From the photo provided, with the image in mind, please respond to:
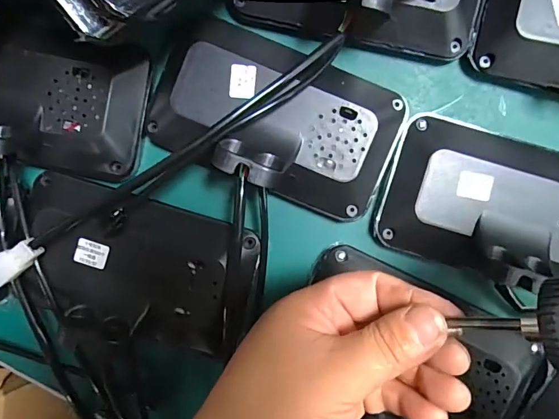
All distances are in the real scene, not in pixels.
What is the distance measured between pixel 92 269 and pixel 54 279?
0.081ft

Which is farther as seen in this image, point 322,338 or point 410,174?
point 410,174

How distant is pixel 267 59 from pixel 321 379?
193 mm

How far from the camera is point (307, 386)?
166 mm

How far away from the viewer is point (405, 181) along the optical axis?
0.896ft

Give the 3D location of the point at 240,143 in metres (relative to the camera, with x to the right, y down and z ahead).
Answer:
(-0.023, -0.039, 0.250)

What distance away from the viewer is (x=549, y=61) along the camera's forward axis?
0.260 m

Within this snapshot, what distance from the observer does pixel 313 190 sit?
0.276 meters

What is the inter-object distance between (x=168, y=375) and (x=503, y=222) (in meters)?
0.250

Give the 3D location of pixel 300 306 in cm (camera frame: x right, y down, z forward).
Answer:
(1.0, 4.6, 19.6)

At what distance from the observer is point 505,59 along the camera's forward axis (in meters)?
0.263

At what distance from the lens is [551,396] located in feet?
0.876

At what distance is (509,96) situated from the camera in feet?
0.919

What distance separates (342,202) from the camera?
27.4 centimetres

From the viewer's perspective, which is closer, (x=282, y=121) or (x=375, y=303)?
(x=375, y=303)

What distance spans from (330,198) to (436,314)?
0.391 feet

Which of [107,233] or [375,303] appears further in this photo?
[107,233]

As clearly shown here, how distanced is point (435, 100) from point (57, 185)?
26.1cm

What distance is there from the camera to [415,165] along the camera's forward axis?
27.1cm

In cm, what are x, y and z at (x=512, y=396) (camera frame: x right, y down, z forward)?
(14.9, 12.0, 26.4)

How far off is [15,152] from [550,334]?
0.307 m
